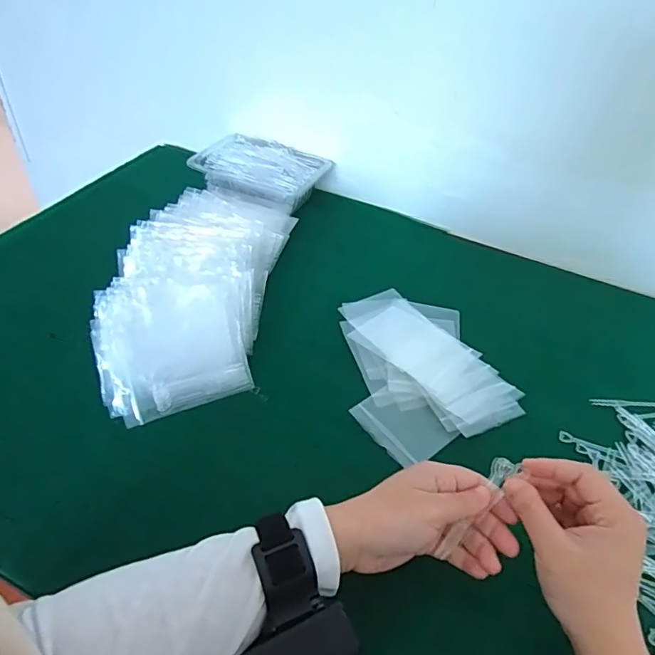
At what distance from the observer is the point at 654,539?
1.346 ft

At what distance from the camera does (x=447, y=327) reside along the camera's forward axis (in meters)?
0.58

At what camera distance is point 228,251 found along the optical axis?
53.0 cm

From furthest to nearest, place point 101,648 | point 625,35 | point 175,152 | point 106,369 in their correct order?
point 175,152
point 625,35
point 106,369
point 101,648

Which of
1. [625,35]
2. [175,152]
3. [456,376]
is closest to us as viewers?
[456,376]

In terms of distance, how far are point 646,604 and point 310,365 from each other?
336 millimetres

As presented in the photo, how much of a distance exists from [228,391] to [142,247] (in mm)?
181

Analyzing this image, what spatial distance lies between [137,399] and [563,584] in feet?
1.19

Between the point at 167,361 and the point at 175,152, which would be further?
the point at 175,152

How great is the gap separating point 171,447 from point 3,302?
32.0 cm

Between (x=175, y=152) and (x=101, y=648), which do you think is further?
(x=175, y=152)

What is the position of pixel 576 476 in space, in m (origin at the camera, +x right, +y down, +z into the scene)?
(0.167, 0.100, 0.339)

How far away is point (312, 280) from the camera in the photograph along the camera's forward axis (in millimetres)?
614

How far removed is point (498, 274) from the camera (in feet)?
2.26

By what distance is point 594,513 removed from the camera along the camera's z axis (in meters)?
0.32

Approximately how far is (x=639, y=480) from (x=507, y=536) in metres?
0.18

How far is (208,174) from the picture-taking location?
27.53 inches

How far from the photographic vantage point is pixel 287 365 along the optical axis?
510 mm

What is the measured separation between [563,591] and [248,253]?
1.324 feet

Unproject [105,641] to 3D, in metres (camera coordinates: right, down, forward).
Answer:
(-0.125, 0.177, 0.283)

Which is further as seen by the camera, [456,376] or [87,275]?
[87,275]

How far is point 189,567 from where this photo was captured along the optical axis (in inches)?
12.51

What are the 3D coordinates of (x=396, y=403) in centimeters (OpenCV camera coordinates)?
(6.8, 7.4, 49.3)
